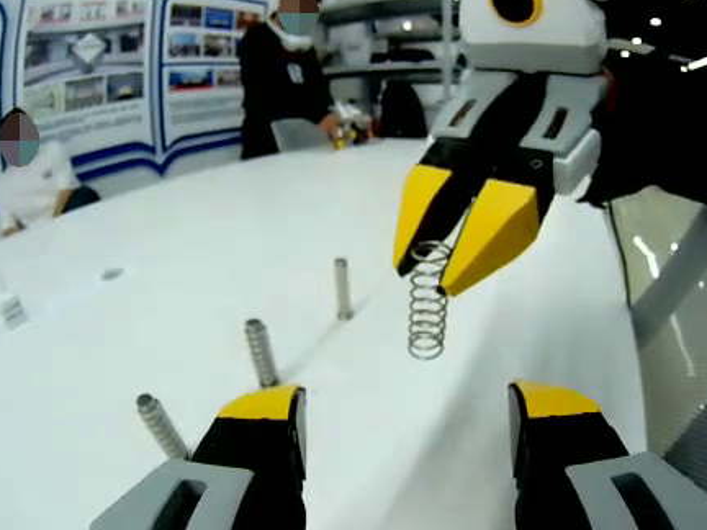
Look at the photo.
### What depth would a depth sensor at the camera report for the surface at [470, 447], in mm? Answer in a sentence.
The estimated depth of the surface at [470, 447] from the camera is 184 millimetres.

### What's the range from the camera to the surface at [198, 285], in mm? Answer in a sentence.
From the viewpoint of this photo, the surface at [198, 285] is 385 millimetres away.

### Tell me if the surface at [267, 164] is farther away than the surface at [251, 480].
yes

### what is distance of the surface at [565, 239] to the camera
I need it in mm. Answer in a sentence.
As far as I can tell, the surface at [565, 239] is 453 millimetres from the camera.

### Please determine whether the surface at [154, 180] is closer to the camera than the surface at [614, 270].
no

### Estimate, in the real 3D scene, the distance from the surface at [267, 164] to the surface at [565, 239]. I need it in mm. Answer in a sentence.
The real-world distance between the surface at [267, 164] and the surface at [565, 239] is approximately 983 millimetres.

